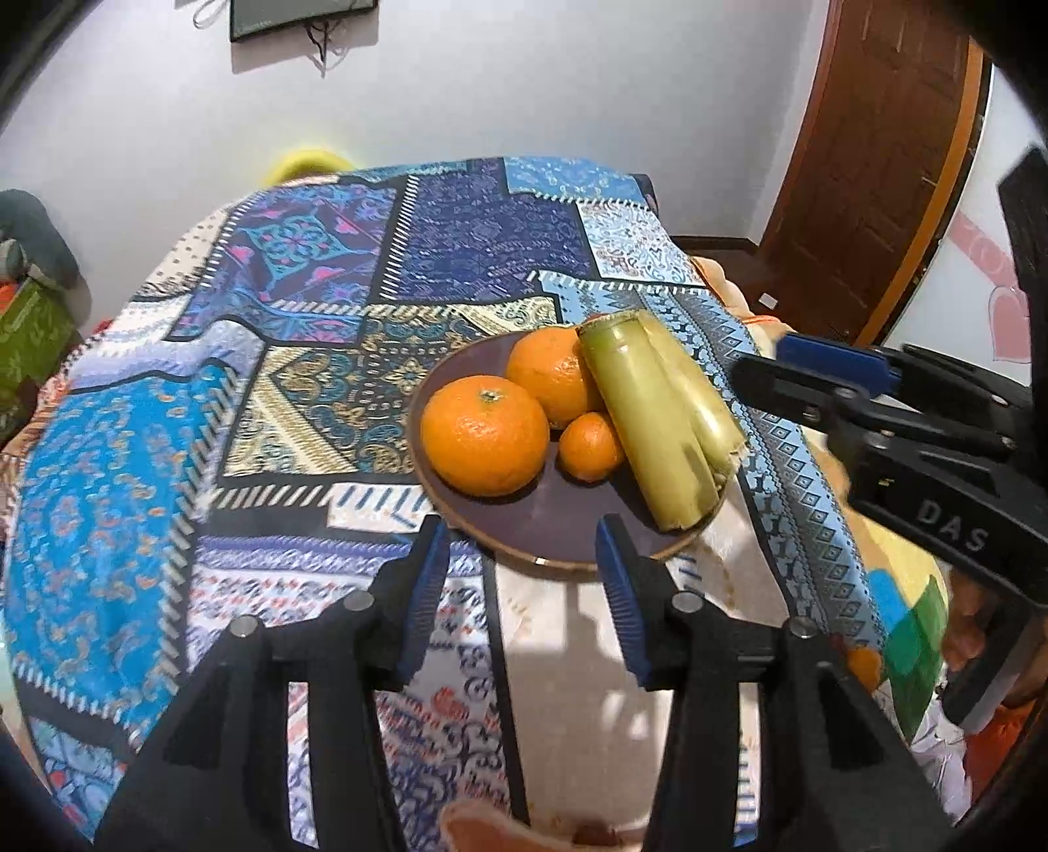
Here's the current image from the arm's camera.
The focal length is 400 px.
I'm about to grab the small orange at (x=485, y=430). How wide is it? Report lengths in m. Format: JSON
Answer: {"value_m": 0.061}
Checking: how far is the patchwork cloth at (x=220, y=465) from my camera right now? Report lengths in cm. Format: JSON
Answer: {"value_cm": 19.3}
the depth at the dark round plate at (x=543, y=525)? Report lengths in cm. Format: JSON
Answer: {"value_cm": 19.2}
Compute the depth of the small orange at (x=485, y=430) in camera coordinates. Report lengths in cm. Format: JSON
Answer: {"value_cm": 18.1}
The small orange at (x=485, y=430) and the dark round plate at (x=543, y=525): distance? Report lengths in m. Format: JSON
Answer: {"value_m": 0.055}
